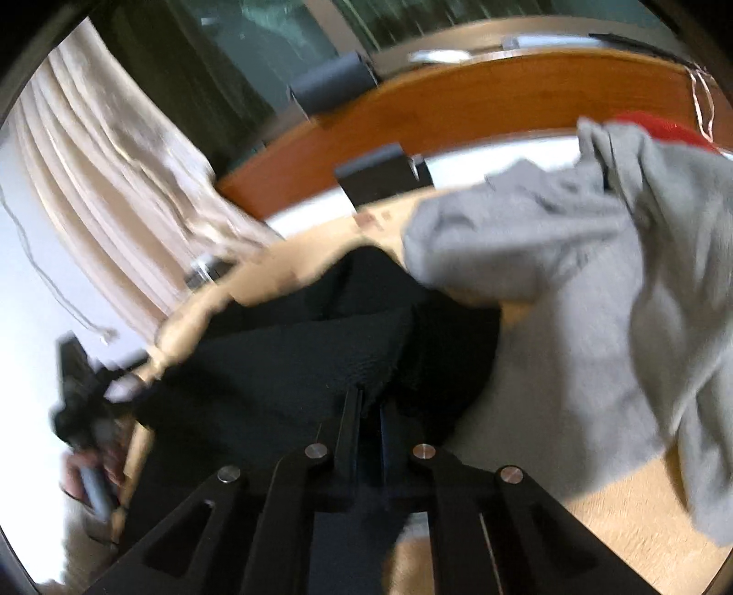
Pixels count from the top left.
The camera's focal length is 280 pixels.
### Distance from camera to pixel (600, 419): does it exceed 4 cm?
Yes

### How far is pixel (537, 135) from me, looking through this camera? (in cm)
About 24.3 cm

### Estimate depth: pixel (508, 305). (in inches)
About 6.9 in

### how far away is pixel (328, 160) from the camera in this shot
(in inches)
About 14.2 in

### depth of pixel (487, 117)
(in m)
About 0.249 m

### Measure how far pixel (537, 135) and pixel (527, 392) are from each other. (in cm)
About 31.2 cm

